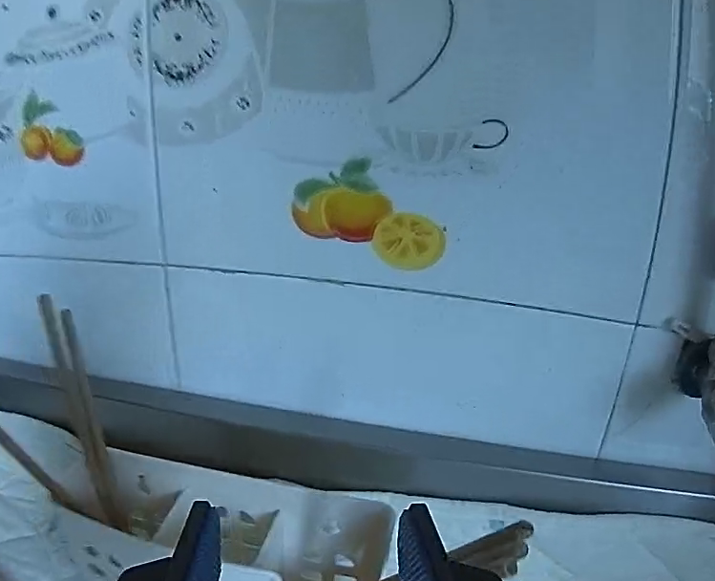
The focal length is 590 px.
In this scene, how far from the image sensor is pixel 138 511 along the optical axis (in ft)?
1.097

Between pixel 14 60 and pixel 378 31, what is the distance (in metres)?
0.276

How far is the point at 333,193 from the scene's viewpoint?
368 millimetres

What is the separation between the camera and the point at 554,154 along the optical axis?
329mm

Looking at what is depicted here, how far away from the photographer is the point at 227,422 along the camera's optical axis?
16.90 inches

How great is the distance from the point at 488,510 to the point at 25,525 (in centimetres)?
39.6

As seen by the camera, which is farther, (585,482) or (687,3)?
(585,482)

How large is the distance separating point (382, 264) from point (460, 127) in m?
0.102

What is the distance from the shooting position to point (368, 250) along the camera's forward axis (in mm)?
377

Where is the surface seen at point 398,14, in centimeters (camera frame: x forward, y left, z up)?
(31.7, -2.6, 16.2)

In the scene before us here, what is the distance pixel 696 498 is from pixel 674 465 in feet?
0.101

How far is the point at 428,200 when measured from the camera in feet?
1.171

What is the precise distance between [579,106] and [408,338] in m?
0.189

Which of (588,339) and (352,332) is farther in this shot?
(352,332)

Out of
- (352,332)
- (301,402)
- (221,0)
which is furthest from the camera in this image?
(301,402)

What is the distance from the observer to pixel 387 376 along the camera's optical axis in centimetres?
40.9

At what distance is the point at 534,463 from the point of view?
393 millimetres

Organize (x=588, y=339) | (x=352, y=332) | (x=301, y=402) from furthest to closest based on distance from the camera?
(x=301, y=402), (x=352, y=332), (x=588, y=339)

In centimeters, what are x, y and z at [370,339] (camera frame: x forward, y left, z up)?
(40.1, -0.9, -3.3)

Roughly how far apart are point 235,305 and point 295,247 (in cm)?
6.6

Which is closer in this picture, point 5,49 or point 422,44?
point 422,44

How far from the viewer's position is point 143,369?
456 millimetres

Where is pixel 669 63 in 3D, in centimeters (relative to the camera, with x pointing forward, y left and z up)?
(29.1, -18.2, 13.7)
